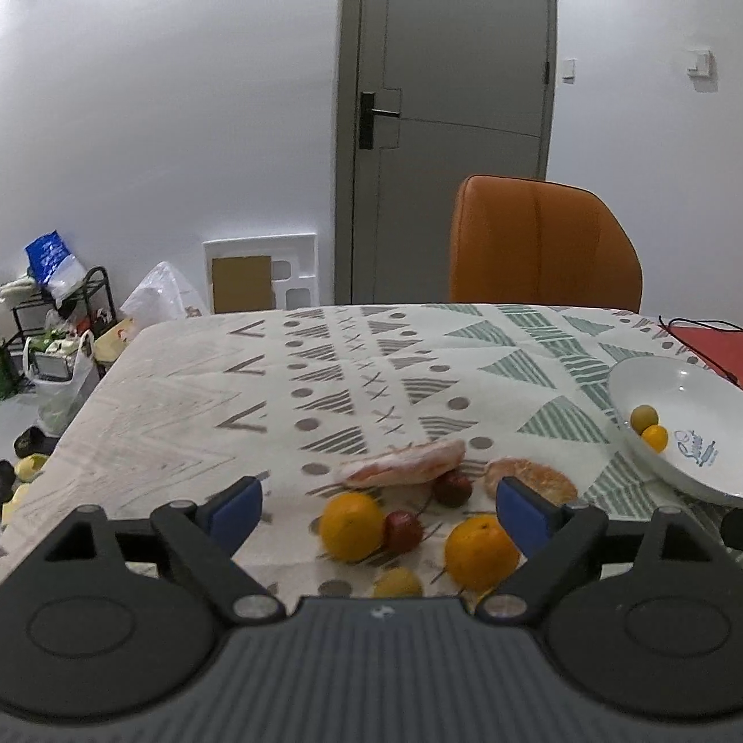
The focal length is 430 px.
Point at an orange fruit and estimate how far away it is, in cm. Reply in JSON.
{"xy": [352, 519], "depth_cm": 21.5}
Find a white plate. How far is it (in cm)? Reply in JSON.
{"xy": [727, 450], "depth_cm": 29.8}
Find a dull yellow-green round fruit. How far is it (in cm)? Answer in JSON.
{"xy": [396, 584], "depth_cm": 19.5}
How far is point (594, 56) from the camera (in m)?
1.056
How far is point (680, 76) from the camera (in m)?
0.725
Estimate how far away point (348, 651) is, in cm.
5.0
